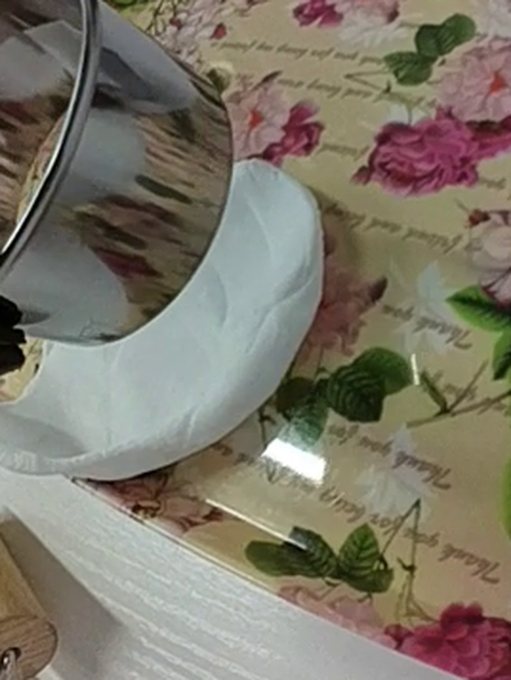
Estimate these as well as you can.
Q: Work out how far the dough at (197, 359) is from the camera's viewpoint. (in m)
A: I'd say 0.182m.
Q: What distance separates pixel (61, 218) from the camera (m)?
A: 0.085m, roughly.
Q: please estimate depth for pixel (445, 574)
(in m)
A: Pixel (445, 574) sits about 0.149m away.
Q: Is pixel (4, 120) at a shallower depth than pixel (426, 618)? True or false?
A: true
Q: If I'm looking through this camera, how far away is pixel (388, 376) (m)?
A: It's 0.171m away.
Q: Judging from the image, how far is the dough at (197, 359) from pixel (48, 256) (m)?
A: About 0.097m.
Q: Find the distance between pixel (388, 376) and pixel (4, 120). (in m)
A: Around 0.112m, point to point.
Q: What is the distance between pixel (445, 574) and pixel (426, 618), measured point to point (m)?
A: I'd say 0.012m.
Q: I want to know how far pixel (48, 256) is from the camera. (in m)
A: It's about 0.087m away.
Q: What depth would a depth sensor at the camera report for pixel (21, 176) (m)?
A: Maybe 0.126m.
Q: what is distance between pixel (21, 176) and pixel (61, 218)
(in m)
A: It's about 0.049m.
